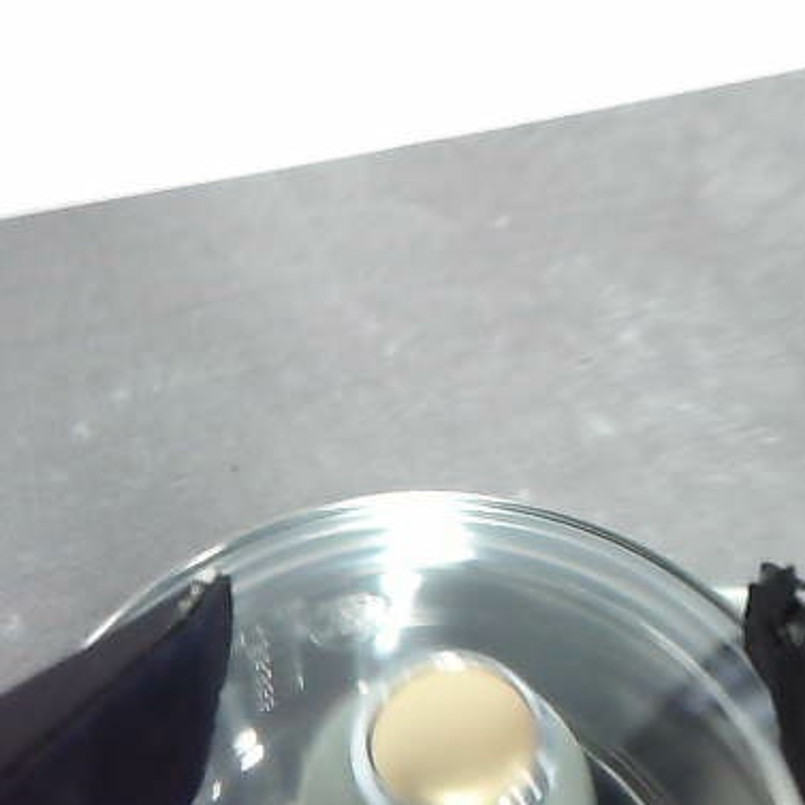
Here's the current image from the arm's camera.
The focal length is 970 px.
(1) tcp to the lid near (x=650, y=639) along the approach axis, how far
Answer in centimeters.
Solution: 16.0 centimeters
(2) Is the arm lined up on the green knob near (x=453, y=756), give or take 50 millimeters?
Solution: no
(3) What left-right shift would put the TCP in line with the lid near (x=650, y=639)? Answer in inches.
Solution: right: 2.0 inches
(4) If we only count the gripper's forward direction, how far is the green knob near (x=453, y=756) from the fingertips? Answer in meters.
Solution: 0.055 meters
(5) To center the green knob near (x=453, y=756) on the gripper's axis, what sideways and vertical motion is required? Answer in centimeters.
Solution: left: 0.9 centimeters and down: 7.3 centimeters
